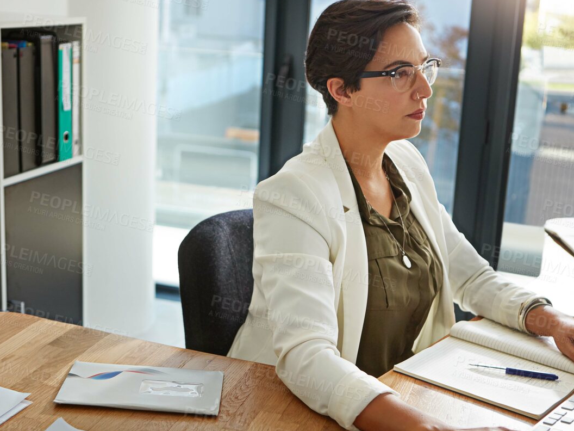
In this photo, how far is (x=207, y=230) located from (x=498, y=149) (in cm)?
183

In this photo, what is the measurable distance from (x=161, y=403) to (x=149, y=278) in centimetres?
232

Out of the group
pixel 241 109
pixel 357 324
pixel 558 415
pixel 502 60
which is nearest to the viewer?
pixel 558 415

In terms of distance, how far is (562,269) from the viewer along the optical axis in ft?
6.69

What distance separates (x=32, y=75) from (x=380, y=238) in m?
1.21

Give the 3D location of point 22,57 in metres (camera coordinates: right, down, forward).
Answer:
(-0.76, -0.45, 2.20)

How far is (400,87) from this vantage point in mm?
1702

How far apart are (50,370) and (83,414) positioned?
17cm

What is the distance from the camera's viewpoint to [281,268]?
4.59 feet

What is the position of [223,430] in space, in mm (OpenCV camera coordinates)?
(-95, 320, 1143)

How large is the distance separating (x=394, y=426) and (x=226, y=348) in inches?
22.4

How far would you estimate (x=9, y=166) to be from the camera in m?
2.23

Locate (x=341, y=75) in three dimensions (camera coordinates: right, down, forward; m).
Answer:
(0.12, -0.32, 1.73)

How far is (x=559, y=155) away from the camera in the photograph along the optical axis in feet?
10.2

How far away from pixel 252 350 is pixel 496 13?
77.8 inches

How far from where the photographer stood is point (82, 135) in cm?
260

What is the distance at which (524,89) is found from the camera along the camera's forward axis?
303 centimetres

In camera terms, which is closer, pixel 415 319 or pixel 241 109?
pixel 415 319

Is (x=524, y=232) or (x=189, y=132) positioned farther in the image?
(x=189, y=132)

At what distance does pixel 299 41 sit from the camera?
334cm

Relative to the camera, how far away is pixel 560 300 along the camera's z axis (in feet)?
5.93

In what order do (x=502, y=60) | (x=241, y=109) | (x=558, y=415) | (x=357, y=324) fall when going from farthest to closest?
(x=241, y=109), (x=502, y=60), (x=357, y=324), (x=558, y=415)
